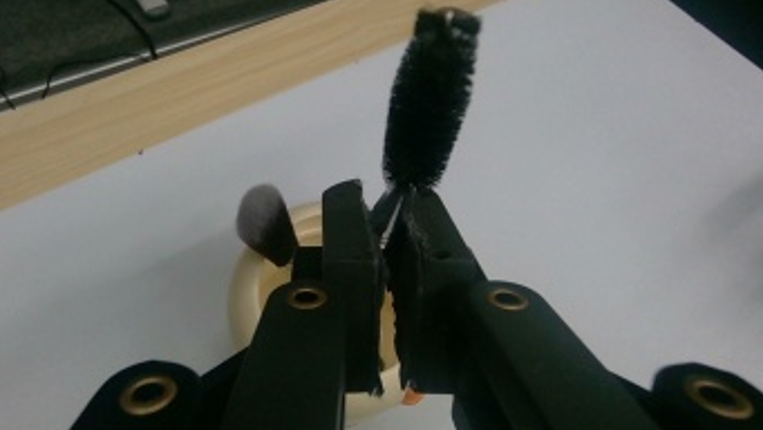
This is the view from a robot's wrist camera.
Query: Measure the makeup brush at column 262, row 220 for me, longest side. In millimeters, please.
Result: roughly 36 millimetres
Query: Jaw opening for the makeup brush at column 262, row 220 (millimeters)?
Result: roughly 21 millimetres
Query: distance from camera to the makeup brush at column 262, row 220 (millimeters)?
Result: roughly 201 millimetres
